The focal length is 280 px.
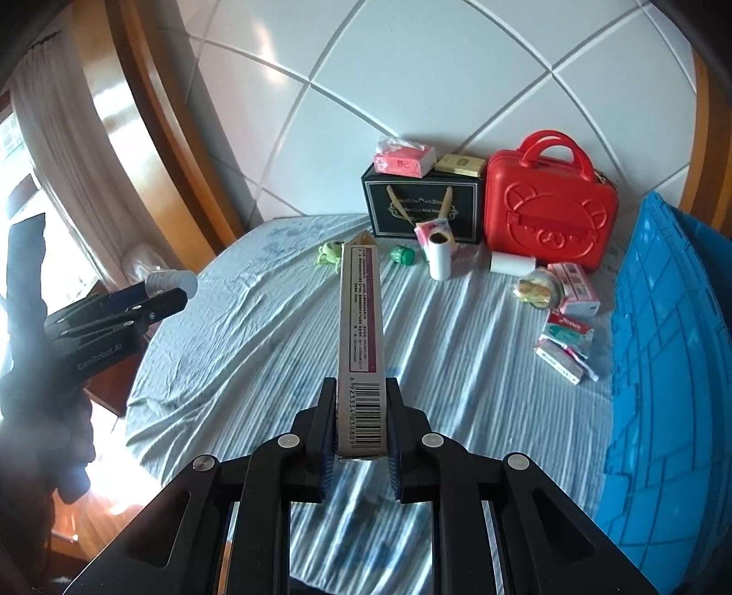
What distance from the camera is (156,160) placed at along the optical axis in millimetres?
680

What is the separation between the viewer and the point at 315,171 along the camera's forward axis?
0.775 metres

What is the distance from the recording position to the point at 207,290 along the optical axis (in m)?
0.770

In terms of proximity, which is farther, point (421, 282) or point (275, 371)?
point (421, 282)

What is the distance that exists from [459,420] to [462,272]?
332 millimetres

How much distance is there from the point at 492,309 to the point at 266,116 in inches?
31.39

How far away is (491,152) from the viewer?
0.565 m

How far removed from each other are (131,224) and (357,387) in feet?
6.251

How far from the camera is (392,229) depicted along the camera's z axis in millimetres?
700

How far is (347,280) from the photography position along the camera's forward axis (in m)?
0.129

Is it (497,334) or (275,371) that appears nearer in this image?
(497,334)

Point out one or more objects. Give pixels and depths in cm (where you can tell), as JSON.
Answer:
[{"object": "long ointment box", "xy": [359, 321], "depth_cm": 11.8}, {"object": "blue crate", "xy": [663, 366]}]

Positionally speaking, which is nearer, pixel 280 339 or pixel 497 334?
pixel 497 334

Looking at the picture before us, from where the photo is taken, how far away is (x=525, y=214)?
472 millimetres

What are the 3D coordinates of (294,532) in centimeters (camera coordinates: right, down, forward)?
(-10.1, 33.6, 32.7)

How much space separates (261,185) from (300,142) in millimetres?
240

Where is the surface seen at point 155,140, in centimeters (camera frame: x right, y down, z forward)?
(-69.0, -57.8, 62.3)

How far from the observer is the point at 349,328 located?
0.118 m
